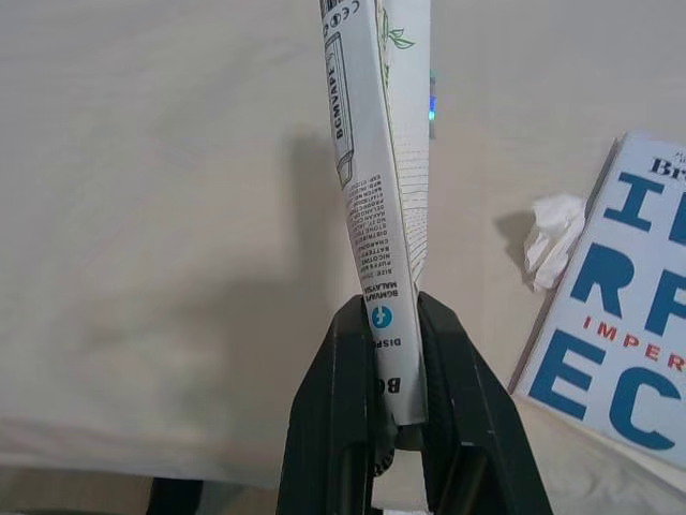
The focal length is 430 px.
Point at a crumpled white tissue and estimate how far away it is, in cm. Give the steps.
Location: (554, 237)
Opposite edges: (543, 290), (562, 194)
Apparent size = √((562 - 543)² + (290 - 194)²) = 98 px
True size ≈ 5.3 cm
Depth = focal length · true size / apparent size = 430 · 5.3 / 98 = 23.3 cm
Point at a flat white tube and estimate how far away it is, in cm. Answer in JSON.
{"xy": [381, 161], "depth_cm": 9.3}
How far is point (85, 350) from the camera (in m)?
0.228
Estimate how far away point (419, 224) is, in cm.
10.2
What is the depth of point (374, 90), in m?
0.097
